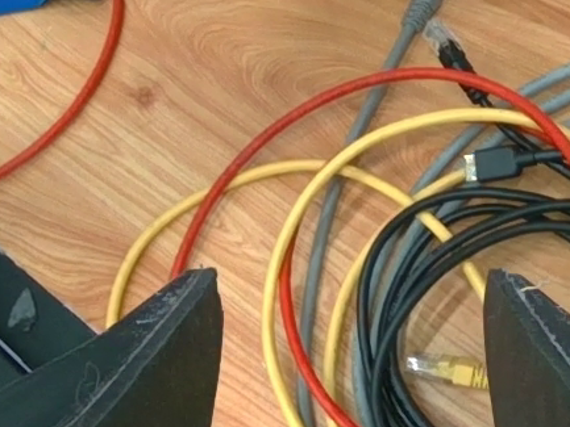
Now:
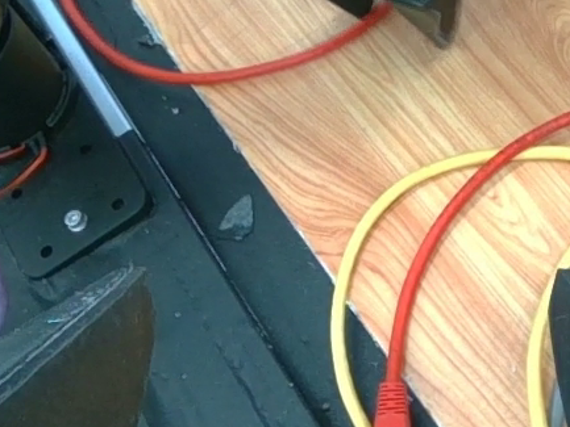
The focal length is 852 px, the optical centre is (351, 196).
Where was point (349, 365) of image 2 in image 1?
hidden
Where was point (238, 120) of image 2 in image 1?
out of view
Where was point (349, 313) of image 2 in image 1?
hidden
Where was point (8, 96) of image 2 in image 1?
out of view
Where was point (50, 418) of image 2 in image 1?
on the gripper
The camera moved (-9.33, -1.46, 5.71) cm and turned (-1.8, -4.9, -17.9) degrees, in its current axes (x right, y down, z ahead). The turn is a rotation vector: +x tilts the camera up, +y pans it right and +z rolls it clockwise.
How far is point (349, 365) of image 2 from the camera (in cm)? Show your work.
Same point in image 1: hidden, so can't triangulate
Estimated depth ≈ 36.3 cm
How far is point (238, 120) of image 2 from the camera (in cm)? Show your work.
Same point in image 1: out of view, so can't triangulate
Estimated depth ≈ 43.2 cm
